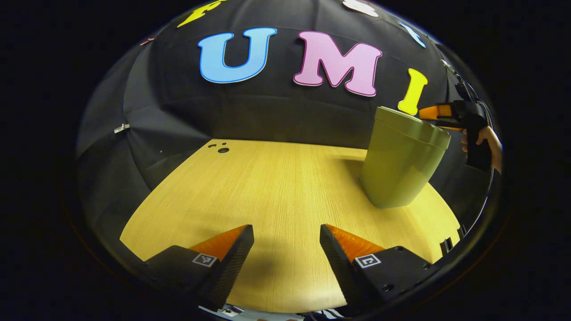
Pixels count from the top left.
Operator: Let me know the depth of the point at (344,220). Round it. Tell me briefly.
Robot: The point at (344,220) sits about 31 cm away.
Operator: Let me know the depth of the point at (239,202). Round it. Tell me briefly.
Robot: The point at (239,202) sits about 34 cm away.
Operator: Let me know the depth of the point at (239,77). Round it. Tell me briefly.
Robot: The point at (239,77) sits about 43 cm away.
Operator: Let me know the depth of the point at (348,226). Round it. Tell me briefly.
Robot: The point at (348,226) sits about 30 cm away.
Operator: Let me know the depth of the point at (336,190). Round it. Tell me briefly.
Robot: The point at (336,190) sits about 42 cm away.
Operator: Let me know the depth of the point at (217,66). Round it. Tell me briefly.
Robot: The point at (217,66) sits about 38 cm away.
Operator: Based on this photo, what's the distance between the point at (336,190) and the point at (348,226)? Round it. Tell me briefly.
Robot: The distance is about 15 cm.
